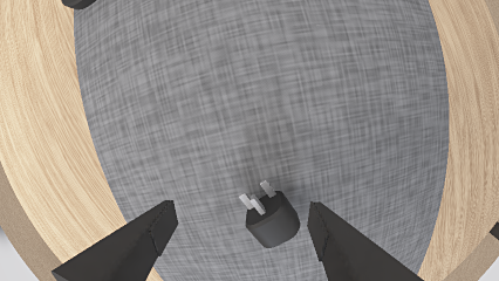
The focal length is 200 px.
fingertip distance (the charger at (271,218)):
0.043 meters
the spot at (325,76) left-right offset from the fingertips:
right 0.067 meters
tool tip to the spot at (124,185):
0.153 meters
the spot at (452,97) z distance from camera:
0.152 meters
